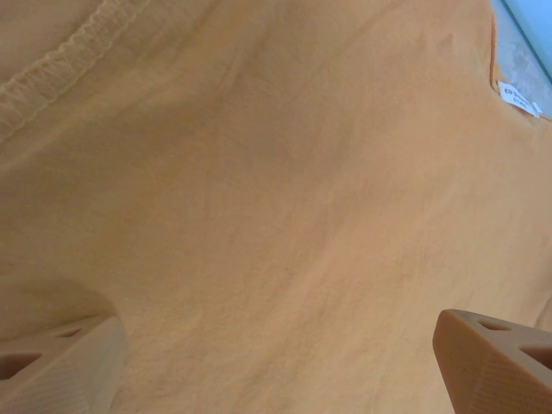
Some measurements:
the white label at (517, 97) sideways correction - Right 18.8 centimeters
approach-axis distance from the jaw tips to the white label at (517, 97) - 20.1 centimeters
